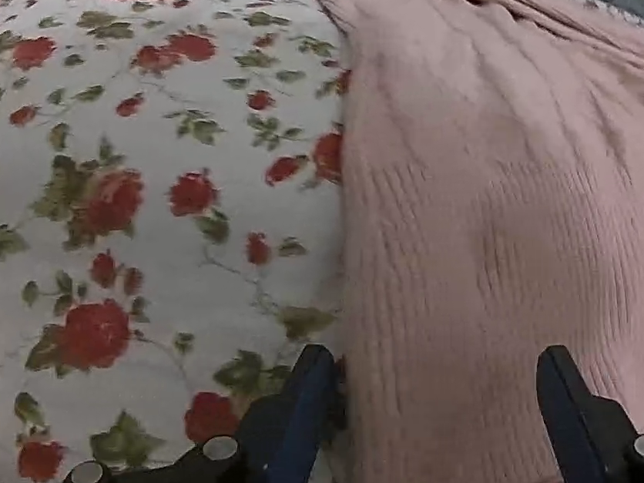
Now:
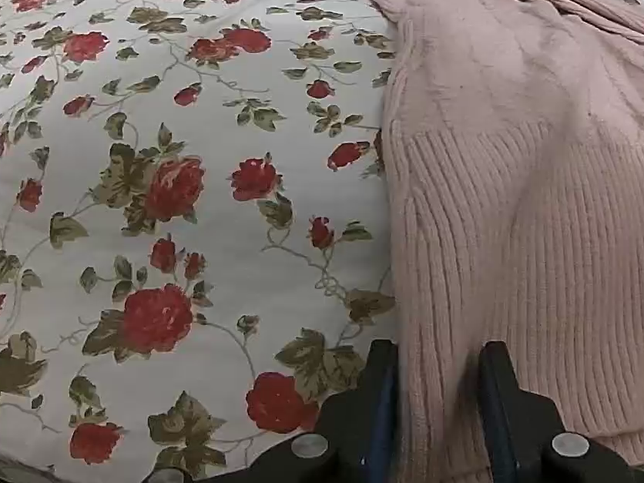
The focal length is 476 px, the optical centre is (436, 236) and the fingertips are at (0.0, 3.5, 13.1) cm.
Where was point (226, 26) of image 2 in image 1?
[172, 32]
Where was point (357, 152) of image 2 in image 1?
[295, 167]
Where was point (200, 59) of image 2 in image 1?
[144, 68]
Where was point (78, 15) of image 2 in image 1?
[28, 19]
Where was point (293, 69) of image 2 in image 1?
[235, 79]
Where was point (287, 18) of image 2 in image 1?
[234, 23]
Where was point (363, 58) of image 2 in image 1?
[307, 67]
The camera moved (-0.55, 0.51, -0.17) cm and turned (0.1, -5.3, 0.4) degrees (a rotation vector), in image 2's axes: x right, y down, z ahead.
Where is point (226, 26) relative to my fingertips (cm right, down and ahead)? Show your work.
Match in image 1: (172, 32)
Lens distortion: too large to triangulate
Depth ~ 16.4 cm
Right of the camera ~ -8.5 cm
Down from the camera ~ -8.4 cm
Offset = (right, down, depth) - fingertips = (-8.5, -8.4, 16.4) - (0.0, 3.5, 13.1) = (-8.5, -11.9, 3.3) cm
Between the fingers? no
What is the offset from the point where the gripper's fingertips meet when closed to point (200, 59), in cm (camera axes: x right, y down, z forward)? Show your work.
Match in image 1: (144, 68)
Lens distortion: too large to triangulate
Depth ~ 14.6 cm
Right of the camera ~ -8.4 cm
Down from the camera ~ -6.3 cm
Offset = (right, down, depth) - fingertips = (-8.4, -6.3, 14.6) - (0.0, 3.5, 13.1) = (-8.4, -9.8, 1.5) cm
Between the fingers? no
